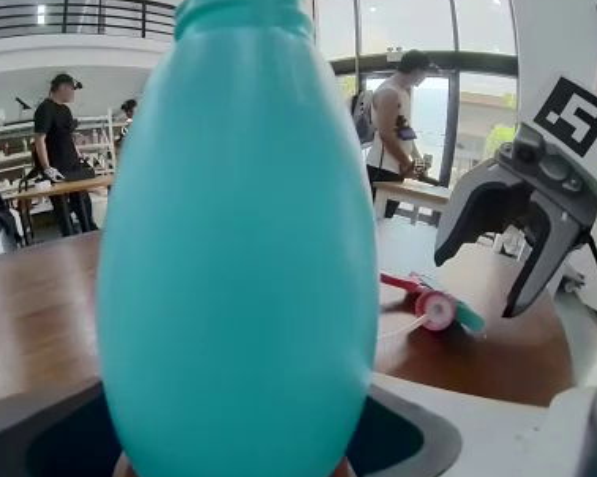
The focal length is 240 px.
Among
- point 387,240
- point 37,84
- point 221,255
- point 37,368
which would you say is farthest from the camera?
point 37,84

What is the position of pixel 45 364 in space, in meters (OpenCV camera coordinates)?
(-0.152, 0.078, 0.081)

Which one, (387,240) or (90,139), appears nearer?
(387,240)

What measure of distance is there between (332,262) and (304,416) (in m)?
0.04

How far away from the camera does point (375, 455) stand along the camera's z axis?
0.07m

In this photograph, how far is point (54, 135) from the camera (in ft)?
4.14

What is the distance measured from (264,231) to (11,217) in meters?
1.73

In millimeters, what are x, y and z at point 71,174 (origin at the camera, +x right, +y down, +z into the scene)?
(-1610, -531, 1227)

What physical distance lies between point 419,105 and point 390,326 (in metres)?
4.41

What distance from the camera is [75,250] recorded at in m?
0.23

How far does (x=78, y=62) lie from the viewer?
1928mm

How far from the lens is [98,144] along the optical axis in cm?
259.9

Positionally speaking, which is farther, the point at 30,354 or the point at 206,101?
the point at 30,354

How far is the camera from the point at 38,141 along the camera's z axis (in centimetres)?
112.0

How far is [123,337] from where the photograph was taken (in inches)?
1.88

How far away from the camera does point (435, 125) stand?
3509 millimetres

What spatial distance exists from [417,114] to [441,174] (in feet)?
3.23

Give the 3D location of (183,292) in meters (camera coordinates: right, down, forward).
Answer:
(-0.025, 0.012, 0.048)

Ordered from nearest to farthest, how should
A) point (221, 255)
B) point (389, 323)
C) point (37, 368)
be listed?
point (221, 255) < point (37, 368) < point (389, 323)

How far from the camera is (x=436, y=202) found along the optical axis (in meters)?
1.09

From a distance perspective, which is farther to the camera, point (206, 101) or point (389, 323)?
point (389, 323)

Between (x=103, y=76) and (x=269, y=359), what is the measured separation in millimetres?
4641
